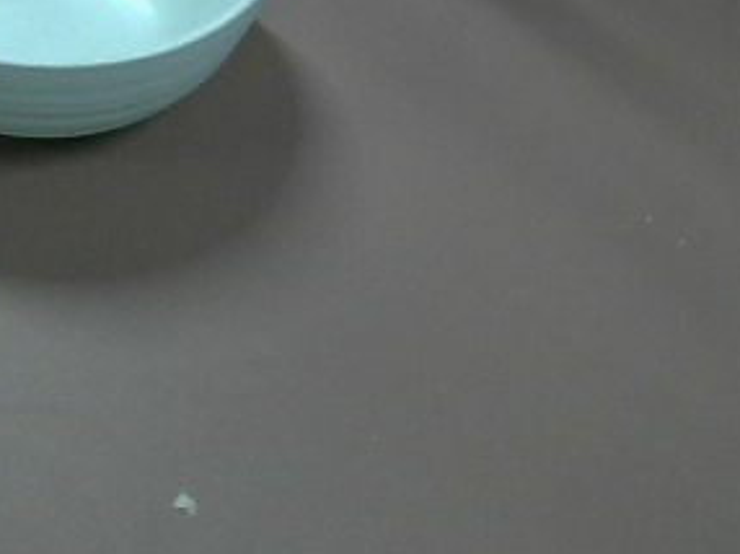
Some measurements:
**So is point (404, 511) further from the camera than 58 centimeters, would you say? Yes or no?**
No

